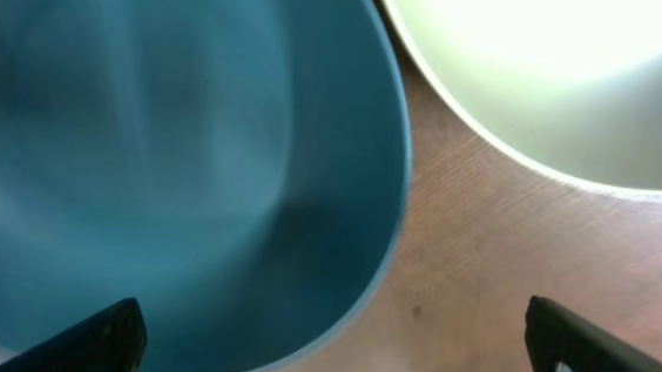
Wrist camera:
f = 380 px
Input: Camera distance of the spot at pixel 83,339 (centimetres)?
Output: Looks like 7.5 cm.
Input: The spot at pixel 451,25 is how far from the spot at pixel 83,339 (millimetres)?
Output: That's roughly 145 mm.
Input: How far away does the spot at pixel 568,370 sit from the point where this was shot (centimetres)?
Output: It's 7.5 cm away.
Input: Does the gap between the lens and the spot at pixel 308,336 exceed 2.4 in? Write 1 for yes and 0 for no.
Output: 1
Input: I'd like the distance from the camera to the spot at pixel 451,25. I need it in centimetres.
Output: Depth: 13.9 cm.
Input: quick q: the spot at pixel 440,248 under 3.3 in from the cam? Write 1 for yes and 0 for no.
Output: 0
